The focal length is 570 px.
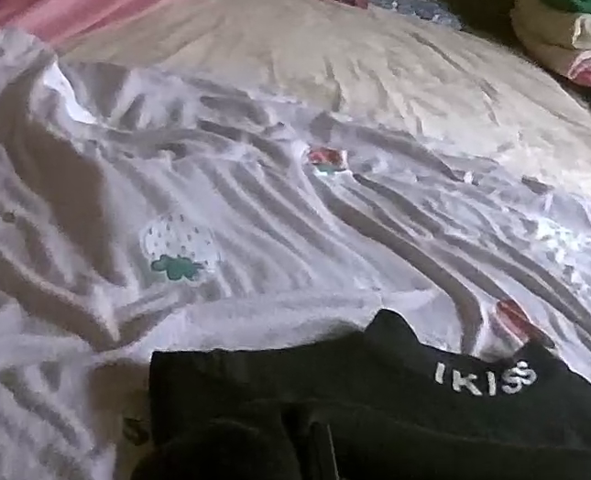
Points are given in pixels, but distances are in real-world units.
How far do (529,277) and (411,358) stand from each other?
0.230 m

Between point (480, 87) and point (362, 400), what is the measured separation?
1041mm

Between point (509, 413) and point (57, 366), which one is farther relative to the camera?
point (509, 413)

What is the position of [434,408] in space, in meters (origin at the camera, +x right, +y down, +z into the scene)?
(0.088, 0.104, 0.336)

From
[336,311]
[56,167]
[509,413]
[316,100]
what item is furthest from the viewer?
[316,100]

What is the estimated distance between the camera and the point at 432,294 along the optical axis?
451 mm

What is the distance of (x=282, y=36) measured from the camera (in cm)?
106.6

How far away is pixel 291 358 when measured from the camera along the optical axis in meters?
0.335

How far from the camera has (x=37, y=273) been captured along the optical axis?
0.355m

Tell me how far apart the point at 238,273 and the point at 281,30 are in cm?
83.4

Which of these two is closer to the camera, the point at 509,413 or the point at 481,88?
the point at 509,413

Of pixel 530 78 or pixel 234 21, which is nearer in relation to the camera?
pixel 234 21

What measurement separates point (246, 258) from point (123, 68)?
34.9cm

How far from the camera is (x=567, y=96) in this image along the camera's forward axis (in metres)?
1.443

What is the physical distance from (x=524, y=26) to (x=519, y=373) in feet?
5.906

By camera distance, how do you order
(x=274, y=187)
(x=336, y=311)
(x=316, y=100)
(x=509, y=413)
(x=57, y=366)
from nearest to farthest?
(x=57, y=366), (x=509, y=413), (x=336, y=311), (x=274, y=187), (x=316, y=100)

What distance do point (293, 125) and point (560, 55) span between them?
1.346 m

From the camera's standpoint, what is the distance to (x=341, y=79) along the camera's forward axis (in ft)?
3.019

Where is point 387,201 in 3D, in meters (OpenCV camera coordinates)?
(0.094, -0.041, 0.576)

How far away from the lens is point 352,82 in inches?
36.41

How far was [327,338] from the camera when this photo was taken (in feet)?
1.214

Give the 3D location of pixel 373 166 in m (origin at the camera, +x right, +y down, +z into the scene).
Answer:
(0.088, -0.085, 0.637)

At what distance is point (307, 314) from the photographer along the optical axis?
38.1cm
